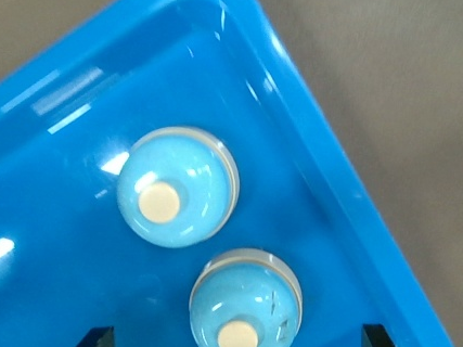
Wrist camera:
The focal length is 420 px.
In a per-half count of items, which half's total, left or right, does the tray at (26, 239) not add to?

right

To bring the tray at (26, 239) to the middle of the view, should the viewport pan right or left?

left

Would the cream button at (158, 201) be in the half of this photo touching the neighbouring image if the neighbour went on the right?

no

